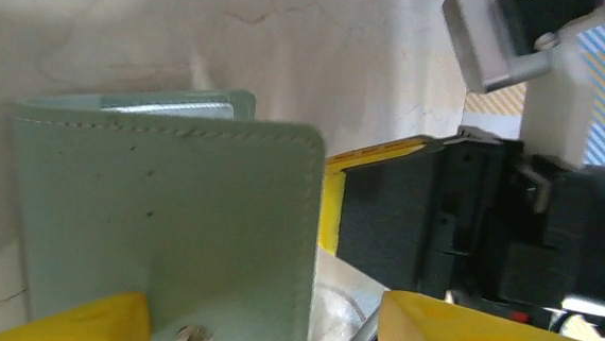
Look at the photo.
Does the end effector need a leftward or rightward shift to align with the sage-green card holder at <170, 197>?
left
